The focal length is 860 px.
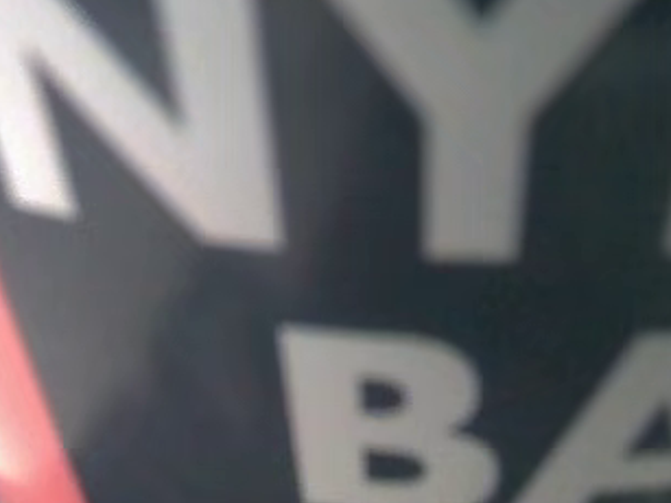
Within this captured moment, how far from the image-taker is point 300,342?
48 millimetres

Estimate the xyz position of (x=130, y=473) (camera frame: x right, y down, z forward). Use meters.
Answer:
(-0.014, 0.015, 0.058)

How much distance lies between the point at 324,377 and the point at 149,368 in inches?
0.43

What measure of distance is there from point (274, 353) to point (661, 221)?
0.022 m

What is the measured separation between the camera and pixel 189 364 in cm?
5.1

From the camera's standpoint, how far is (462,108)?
4.1cm

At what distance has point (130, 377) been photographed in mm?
53

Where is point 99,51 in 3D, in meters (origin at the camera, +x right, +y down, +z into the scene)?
(-0.012, -0.010, 0.043)

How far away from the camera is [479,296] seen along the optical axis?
0.046 meters

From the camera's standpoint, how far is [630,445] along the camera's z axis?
0.166 ft

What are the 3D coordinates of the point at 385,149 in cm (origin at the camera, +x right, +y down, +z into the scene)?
(0.2, -0.5, 4.2)

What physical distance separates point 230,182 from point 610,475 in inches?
1.14

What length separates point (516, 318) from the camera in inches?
1.82

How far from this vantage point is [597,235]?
4.4cm

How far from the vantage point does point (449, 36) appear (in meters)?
0.039

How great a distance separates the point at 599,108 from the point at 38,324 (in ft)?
0.116
